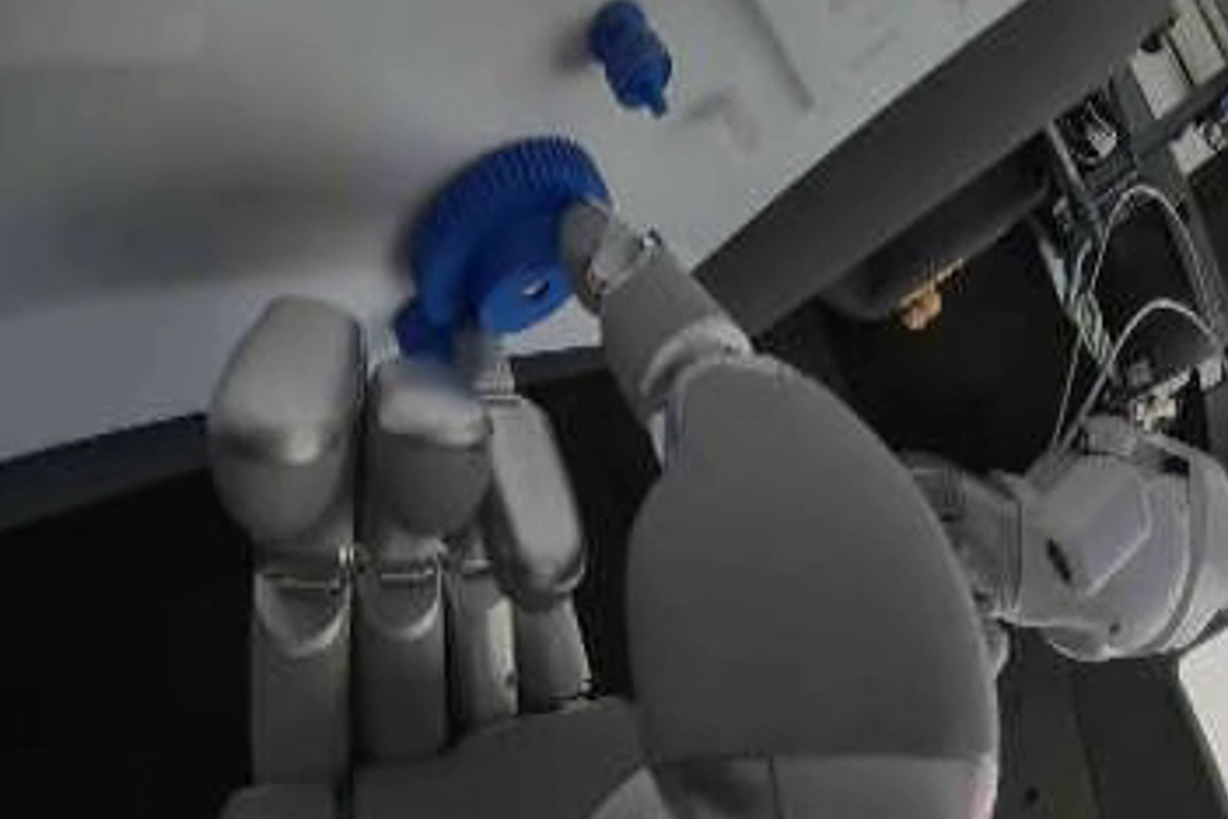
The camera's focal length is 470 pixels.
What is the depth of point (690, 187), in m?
0.17
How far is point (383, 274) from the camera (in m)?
0.12
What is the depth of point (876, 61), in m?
0.13
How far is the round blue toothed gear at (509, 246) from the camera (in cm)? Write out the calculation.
Physical size: about 4.6 cm
Edges: (504, 147), (514, 332)
Apparent size = sqrt((514 - 504)^2 + (332 - 147)^2) = 185 px
Distance from the camera = focal length * physical size / apparent size = 470 * 4.6 / 185 = 11.7 cm
